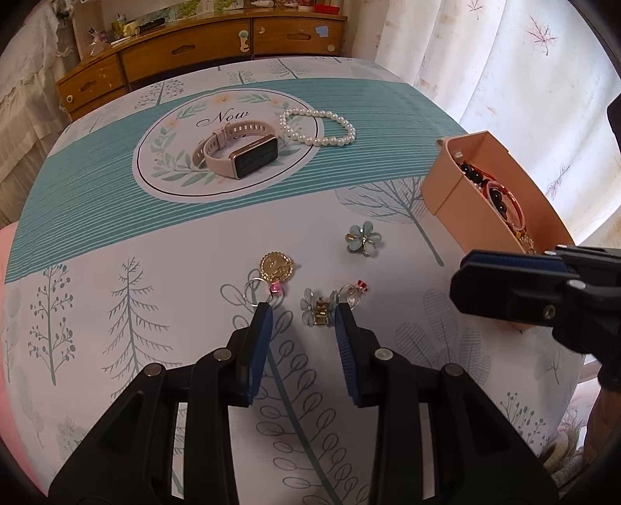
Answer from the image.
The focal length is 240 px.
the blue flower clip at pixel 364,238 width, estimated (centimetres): 2.4
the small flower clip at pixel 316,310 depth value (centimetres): 13.1
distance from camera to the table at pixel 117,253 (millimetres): 138
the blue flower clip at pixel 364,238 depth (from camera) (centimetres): 15.6
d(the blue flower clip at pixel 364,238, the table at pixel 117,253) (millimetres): 181
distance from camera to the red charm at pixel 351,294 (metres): 0.138
